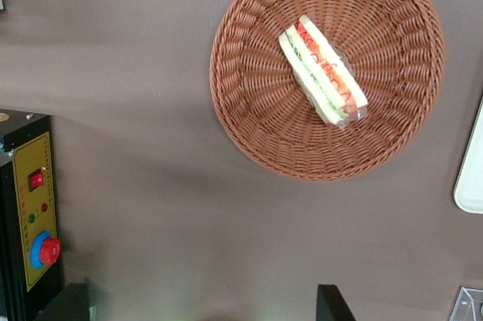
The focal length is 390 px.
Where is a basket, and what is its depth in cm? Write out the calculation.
Pixel: (363, 1)
Edge pixels: (210, 64), (443, 64)
Apparent size = 443 - 210 = 233 px
True size ≈ 29.0 cm
Distance = focal length · true size / apparent size = 390 · 29.0 / 233 = 48.5 cm
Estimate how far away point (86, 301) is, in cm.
15.2
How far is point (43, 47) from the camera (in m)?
0.56
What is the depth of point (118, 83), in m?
0.57
